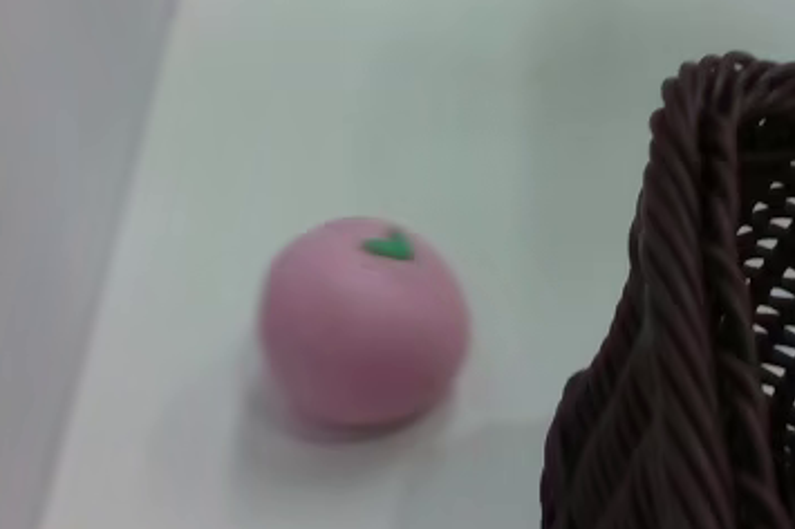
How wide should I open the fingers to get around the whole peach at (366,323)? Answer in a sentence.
Edge to edge, the whole peach at (366,323) spans 6.3 centimetres.

